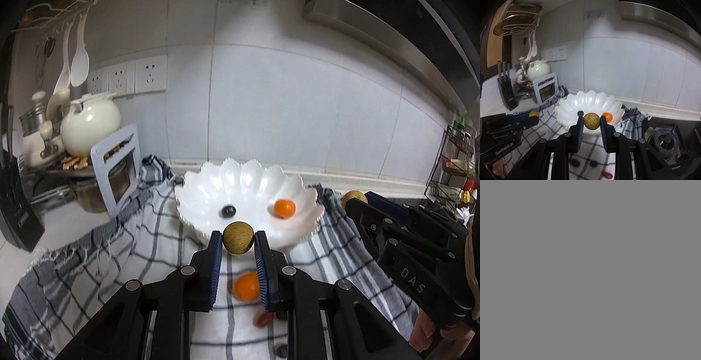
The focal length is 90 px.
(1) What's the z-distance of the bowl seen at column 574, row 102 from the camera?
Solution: Depth: 422 millimeters.
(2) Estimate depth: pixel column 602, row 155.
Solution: It's about 211 millimeters away.
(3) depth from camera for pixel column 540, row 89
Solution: Roughly 415 millimeters from the viewpoint.
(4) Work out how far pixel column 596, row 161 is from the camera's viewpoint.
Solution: 194 millimeters or so.
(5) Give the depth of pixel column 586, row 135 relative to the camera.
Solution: 287 millimeters, roughly.
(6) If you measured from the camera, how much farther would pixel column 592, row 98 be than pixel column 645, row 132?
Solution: It's 189 millimeters farther away.
